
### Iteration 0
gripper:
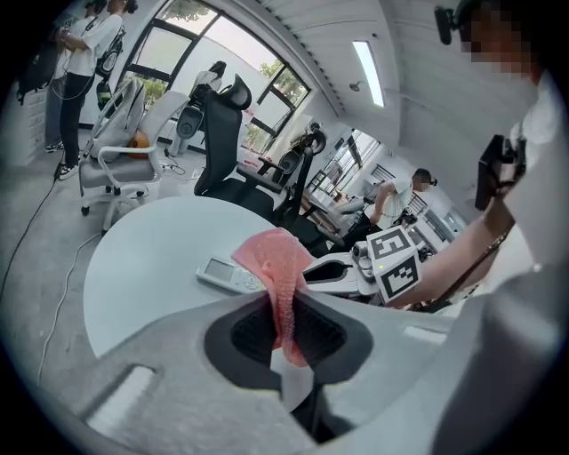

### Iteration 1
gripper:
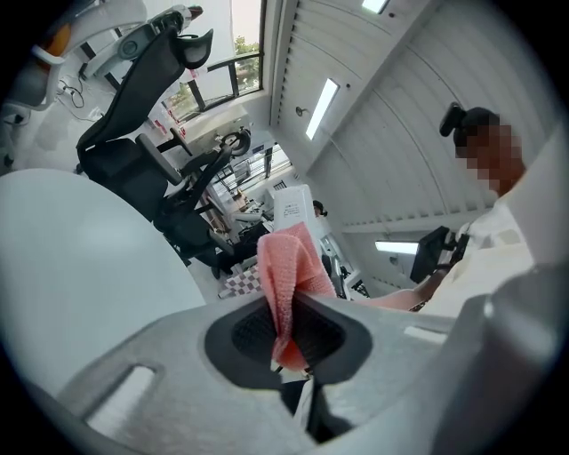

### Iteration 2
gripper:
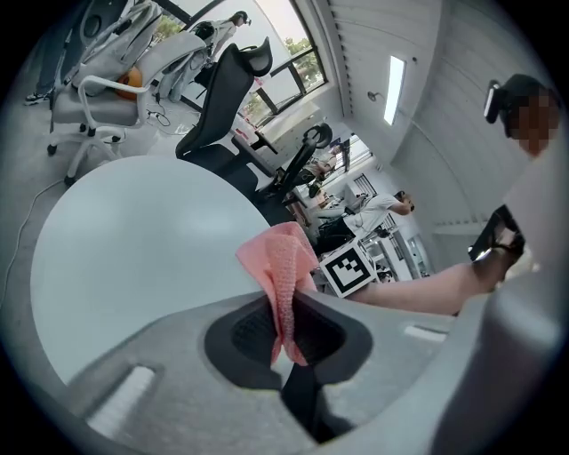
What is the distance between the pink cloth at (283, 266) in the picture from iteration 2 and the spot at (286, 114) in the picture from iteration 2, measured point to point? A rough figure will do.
358 cm
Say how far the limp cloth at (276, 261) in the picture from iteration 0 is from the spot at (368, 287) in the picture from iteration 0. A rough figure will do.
15 cm
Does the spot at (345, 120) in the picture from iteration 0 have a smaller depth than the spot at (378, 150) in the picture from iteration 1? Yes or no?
No
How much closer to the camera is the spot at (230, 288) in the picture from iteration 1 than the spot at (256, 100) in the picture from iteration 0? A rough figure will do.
94 cm
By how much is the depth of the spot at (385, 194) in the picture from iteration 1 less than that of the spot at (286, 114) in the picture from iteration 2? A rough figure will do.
76 cm
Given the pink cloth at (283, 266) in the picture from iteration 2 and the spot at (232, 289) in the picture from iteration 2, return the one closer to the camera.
The pink cloth at (283, 266) in the picture from iteration 2
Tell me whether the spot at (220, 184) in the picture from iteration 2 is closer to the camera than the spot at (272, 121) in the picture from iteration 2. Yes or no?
Yes
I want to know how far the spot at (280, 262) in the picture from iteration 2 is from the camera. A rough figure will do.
9 cm
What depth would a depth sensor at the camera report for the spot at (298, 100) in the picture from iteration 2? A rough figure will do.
248 cm
